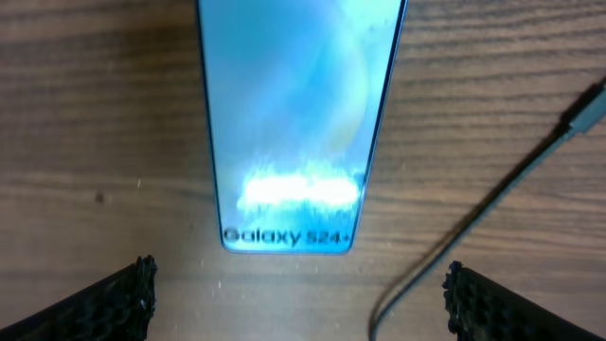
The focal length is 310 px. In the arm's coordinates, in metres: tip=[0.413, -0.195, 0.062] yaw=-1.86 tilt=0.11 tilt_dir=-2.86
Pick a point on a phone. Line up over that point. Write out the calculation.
Phone: at (297, 53)
Going straight down, the gripper lands at: (295, 177)
Offset right in the image: about 0.002 m
Offset up in the image: about 0.056 m
Image right, in the arm's axes = (cos(yaw), sin(yaw)) = (cos(-1.86), sin(-1.86)) = (-0.285, -0.958)
Image up, in the arm's axes = (-sin(yaw), cos(yaw)) = (0.958, -0.285)
Move = offset right * image right + offset up * image up = 0.002 * (-0.285, -0.958) + 0.056 * (0.958, -0.285) = (0.053, -0.018) m
Goal = tip + move = (0.413, -0.195) + (0.053, -0.018) = (0.466, -0.213) m
Length of the move = sqrt(0.053^2 + (-0.018)^2) = 0.056 m
Already lined up (within 0.02 m)? 0.056 >= 0.02, so no
